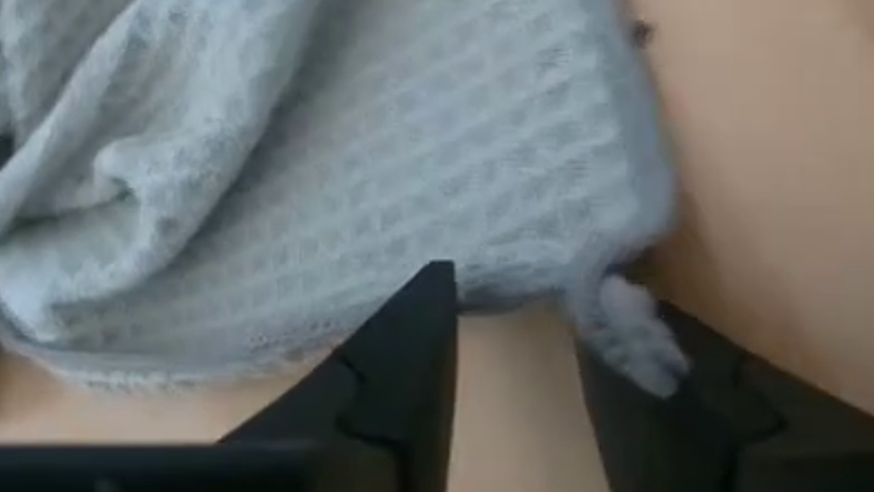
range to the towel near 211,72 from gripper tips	0.077 m
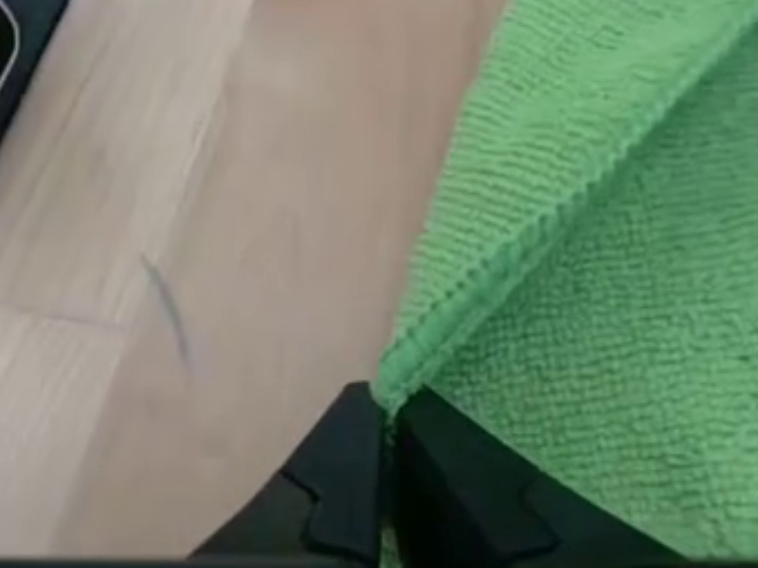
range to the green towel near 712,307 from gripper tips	0.053 m
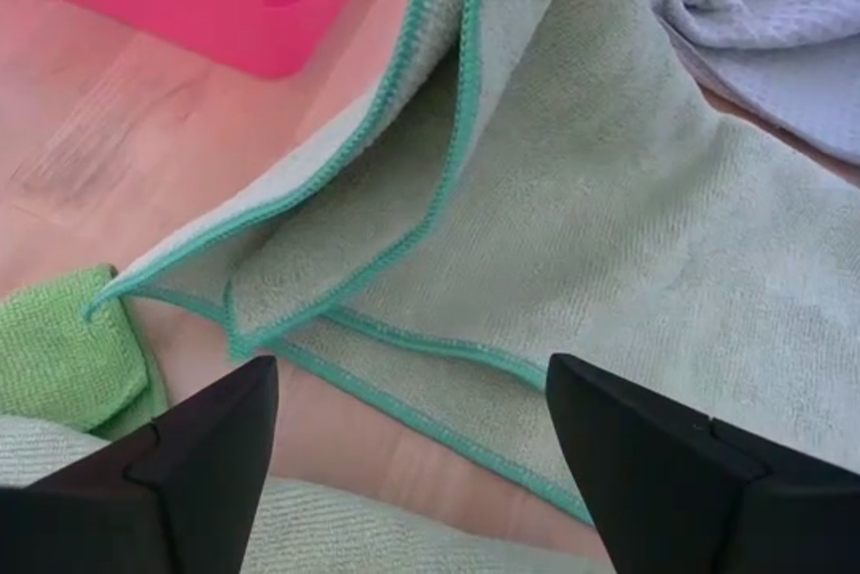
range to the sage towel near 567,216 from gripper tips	0.156 m
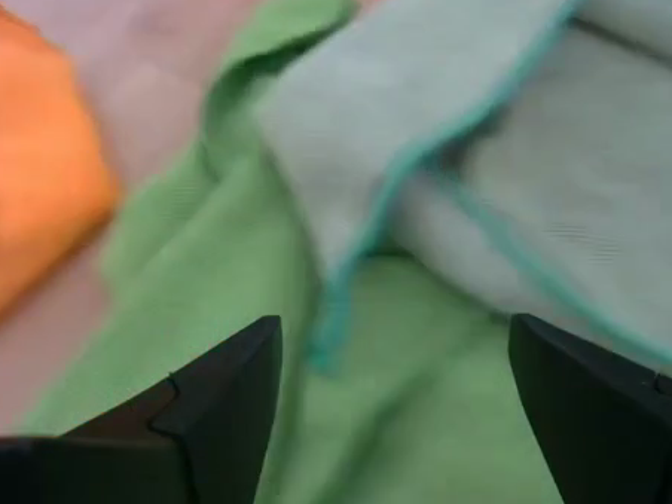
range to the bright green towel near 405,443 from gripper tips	0.053 m
